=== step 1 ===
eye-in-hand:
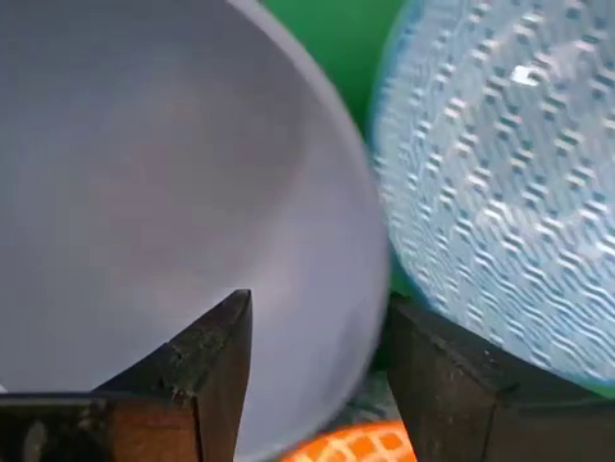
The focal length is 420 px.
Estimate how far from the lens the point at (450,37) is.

around 0.098 m

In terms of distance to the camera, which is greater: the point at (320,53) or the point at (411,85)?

the point at (320,53)

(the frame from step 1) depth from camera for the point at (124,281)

around 0.155 m

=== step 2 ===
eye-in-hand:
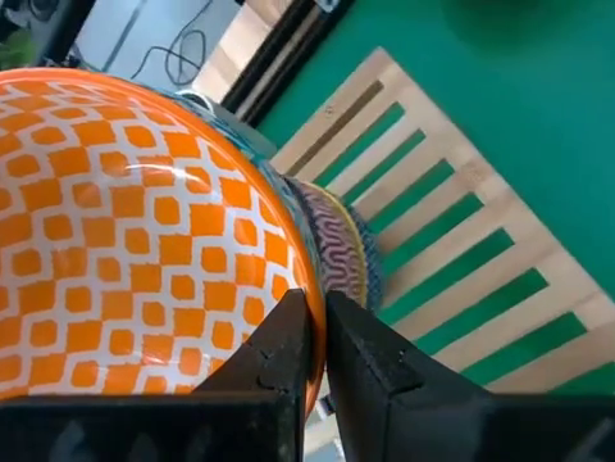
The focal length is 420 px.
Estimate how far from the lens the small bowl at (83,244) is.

around 0.146 m

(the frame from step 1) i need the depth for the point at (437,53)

around 0.099 m

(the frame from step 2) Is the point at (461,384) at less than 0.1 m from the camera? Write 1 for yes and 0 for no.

1

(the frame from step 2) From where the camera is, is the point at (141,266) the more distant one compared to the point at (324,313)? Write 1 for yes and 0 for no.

1

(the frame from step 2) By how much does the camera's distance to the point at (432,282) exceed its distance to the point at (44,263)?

around 0.133 m

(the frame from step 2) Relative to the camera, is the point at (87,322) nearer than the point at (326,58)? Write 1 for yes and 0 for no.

1

